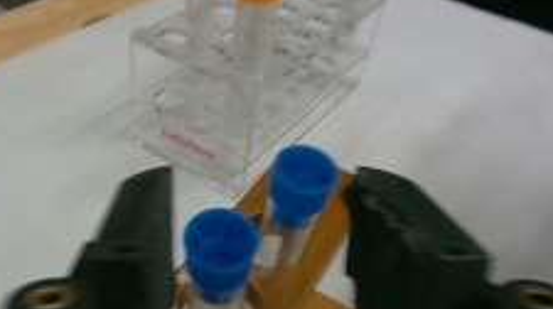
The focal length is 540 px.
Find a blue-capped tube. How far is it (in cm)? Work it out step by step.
Location: (305, 167)
Opposite edges: (268, 202), (319, 213)
Size in the image = sqrt((319 - 268)^2 + (213 - 202)^2) = 52 px
Real size ≈ 1.3 cm
Distance = focal length * real size / size in the image = 540 * 1.3 / 52 = 13.5 cm
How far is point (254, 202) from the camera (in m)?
0.18
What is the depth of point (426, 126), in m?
0.36
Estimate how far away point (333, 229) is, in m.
0.17
